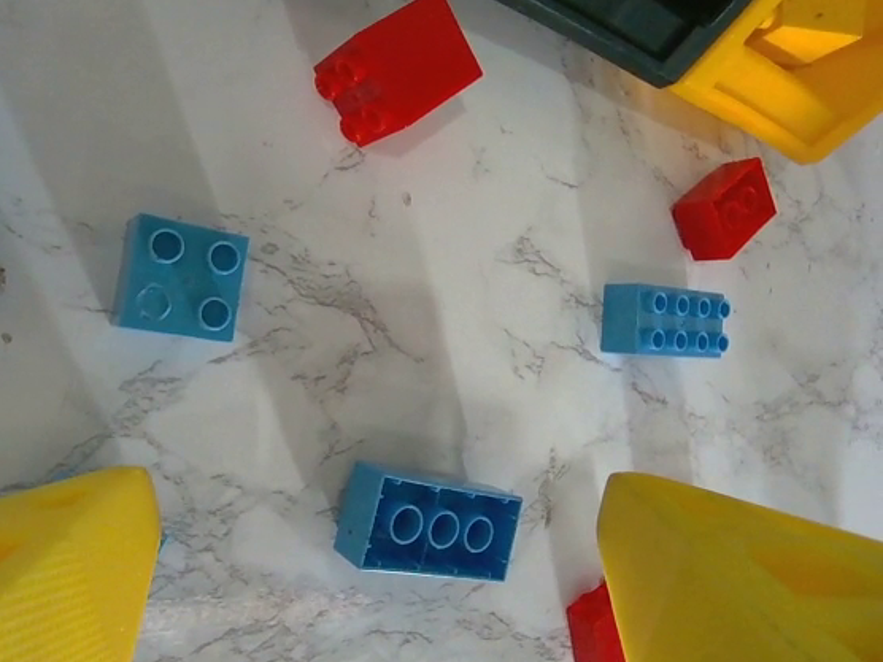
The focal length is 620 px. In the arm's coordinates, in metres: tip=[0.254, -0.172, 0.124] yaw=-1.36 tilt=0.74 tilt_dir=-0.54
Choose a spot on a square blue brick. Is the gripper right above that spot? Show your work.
Square blue brick: at (181, 270)
Going straight down, the gripper lands at: (187, 402)
Error right in the picture ≈ -0.007 m
Error up in the picture ≈ 0.039 m
Picture right, in the arm's axes = (cos(yaw), sin(yaw)) = (cos(-1.36), sin(-1.36)) = (0.209, -0.978)
Picture up, in the arm's axes = (-sin(yaw), cos(yaw)) = (0.978, 0.209)
Move = error right * picture right + error up * picture up = -0.007 * (0.209, -0.978) + 0.039 * (0.978, 0.209) = (0.037, 0.015) m
New position = tip + move = (0.254, -0.172) + (0.037, 0.015) = (0.291, -0.157) m
Length of the move = sqrt(0.037^2 + 0.015^2) = 0.040 m
Lined up (within 0.02 m)? 0.040 >= 0.02, so no
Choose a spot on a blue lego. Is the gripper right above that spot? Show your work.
Blue lego: at (404, 521)
Going straight down, the gripper lands at: (187, 402)
Error right in the picture ≈ 0.068 m
Error up in the picture ≈ -0.043 m
Picture right, in the arm's axes = (cos(yaw), sin(yaw)) = (cos(-1.36), sin(-1.36)) = (0.209, -0.978)
Picture up, in the arm's axes = (-sin(yaw), cos(yaw)) = (0.978, 0.209)
Move = error right * picture right + error up * picture up = 0.068 * (0.209, -0.978) + (-0.043) * (0.978, 0.209) = (-0.028, -0.075) m
New position = tip + move = (0.254, -0.172) + (-0.028, -0.075) = (0.226, -0.247) m
Length of the move = sqrt((-0.028)^2 + (-0.075)^2) = 0.080 m
Lined up (within 0.02 m)? 0.080 >= 0.02, so no
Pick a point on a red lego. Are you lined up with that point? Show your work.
Red lego: at (412, 61)
Going straight down, the gripper lands at: (187, 402)
Error right in the picture ≈ 0.060 m
Error up in the picture ≈ 0.108 m
Picture right, in the arm's axes = (cos(yaw), sin(yaw)) = (cos(-1.36), sin(-1.36)) = (0.209, -0.978)
Picture up, in the arm's axes = (-sin(yaw), cos(yaw)) = (0.978, 0.209)
Move = error right * picture right + error up * picture up = 0.060 * (0.209, -0.978) + 0.108 * (0.978, 0.209) = (0.118, -0.036) m
New position = tip + move = (0.254, -0.172) + (0.118, -0.036) = (0.372, -0.208) m
Length of the move = sqrt(0.118^2 + (-0.036)^2) = 0.123 m
Lined up (within 0.02 m)? 0.123 >= 0.02, so no
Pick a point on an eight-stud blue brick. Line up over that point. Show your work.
Eight-stud blue brick: at (651, 319)
Going straight down, the gripper lands at: (187, 402)
Error right in the picture ≈ 0.196 m
Error up in the picture ≈ 0.026 m
Picture right, in the arm's axes = (cos(yaw), sin(yaw)) = (cos(-1.36), sin(-1.36)) = (0.209, -0.978)
Picture up, in the arm's axes = (-sin(yaw), cos(yaw)) = (0.978, 0.209)
Move = error right * picture right + error up * picture up = 0.196 * (0.209, -0.978) + 0.026 * (0.978, 0.209) = (0.066, -0.186) m
New position = tip + move = (0.254, -0.172) + (0.066, -0.186) = (0.320, -0.358) m
Length of the move = sqrt(0.066^2 + (-0.186)^2) = 0.197 m
Already lined up (within 0.02 m)? 0.197 >= 0.02, so no
